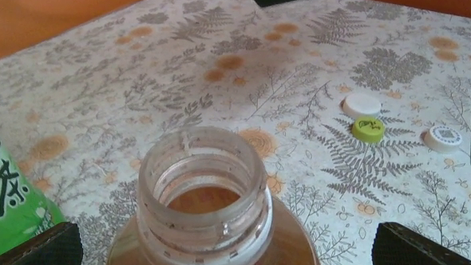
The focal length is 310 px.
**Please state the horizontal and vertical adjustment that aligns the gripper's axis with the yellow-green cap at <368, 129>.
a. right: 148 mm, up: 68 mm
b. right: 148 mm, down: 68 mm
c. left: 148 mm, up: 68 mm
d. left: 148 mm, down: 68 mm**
b

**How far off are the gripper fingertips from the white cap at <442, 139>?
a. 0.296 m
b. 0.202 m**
a

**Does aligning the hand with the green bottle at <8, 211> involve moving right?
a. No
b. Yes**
a

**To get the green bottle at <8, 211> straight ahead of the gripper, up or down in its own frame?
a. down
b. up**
a

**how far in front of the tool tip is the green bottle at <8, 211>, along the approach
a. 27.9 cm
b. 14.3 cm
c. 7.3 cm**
c

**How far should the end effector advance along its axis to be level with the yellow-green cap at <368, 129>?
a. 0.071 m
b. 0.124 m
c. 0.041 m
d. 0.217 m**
d

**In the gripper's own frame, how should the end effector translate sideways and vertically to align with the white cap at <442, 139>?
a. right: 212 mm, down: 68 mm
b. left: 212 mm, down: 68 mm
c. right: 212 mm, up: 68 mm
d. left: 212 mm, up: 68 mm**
a

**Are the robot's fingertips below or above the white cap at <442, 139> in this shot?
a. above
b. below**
b

